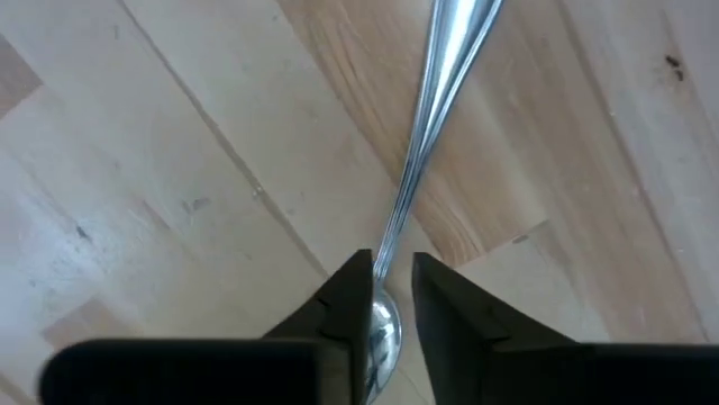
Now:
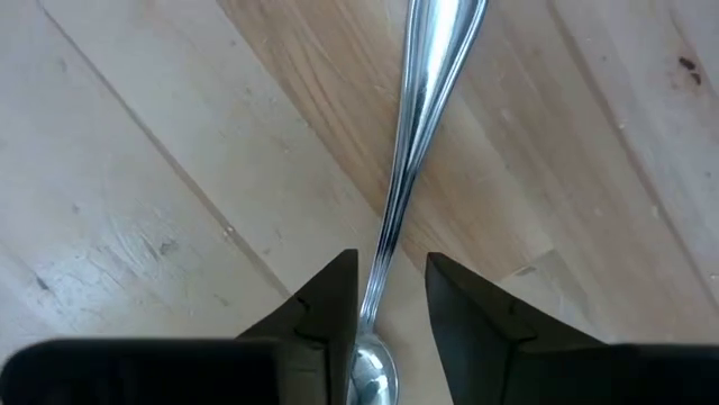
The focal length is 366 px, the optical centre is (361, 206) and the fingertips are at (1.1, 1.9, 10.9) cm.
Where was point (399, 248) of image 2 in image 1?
[410, 217]
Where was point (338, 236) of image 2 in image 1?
[357, 200]
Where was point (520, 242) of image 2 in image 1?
[518, 213]
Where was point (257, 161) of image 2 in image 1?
[289, 128]
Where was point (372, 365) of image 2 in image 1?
[381, 315]
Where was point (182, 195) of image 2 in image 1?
[217, 156]
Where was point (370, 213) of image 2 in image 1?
[387, 179]
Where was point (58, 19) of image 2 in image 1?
out of view
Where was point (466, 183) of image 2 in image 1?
[474, 157]
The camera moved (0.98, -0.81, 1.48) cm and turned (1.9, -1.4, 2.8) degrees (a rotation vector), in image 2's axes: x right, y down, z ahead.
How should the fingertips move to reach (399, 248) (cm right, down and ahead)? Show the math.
Same point in image 1: (410, 217)
Lens distortion: small
Corrected for the turn = (410, 217) rotated by (-1.9, 1.4, -2.8) degrees = (420, 227)
Shift in x = 420 - 399 = 21 px
Pixels from centre = 420 - 361 = 59 px
Depth = (focal length × move right - pixels from centre × move ahead) / shift = (366 × 0.98 - 59 × 1.48) / 21 = (358.68 - 87.32) / 21 = 271.36 / 21 = 12.9 cm
Right of the camera = (x - centre x) × depth / focal length = (399 - 361) × 12.9 / 366 = 1.3 cm
Down from the camera = (y - centre y) × depth / focal length = (248 - 206) × 12.9 / 366 = 1.5 cm
Offset = (right, down, depth) - fingertips = (1.3, 1.5, 12.9) - (1.1, 1.9, 10.9) = (0.2, -0.4, 2.0) cm
Between the fingers? no
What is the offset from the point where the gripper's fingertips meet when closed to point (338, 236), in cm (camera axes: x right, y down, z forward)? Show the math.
Same point in image 1: (357, 200)
Lens distortion: small
Corrected for the turn = (357, 200) rotated by (-1.9, 1.4, -2.8) degrees = (366, 212)
Shift in x = 366 - 338 = 28 px
Pixels from centre = 366 - 361 = 5 px
Depth = (focal length × move right - pixels from centre × move ahead) / shift = (366 × 0.98 - 5 × 1.48) / 28 = (358.68 - 7.4) / 28 = 351.28 / 28 = 12.5 cm
Right of the camera = (x - centre x) × depth / focal length = (338 - 361) × 12.5 / 366 = -0.8 cm
Down from the camera = (y - centre y) × depth / focal length = (236 - 206) × 12.5 / 366 = 1.0 cm
Offset = (right, down, depth) - fingertips = (-0.8, 1.0, 12.5) - (1.1, 1.9, 10.9) = (-1.9, -0.9, 1.6) cm
Between the fingers? no
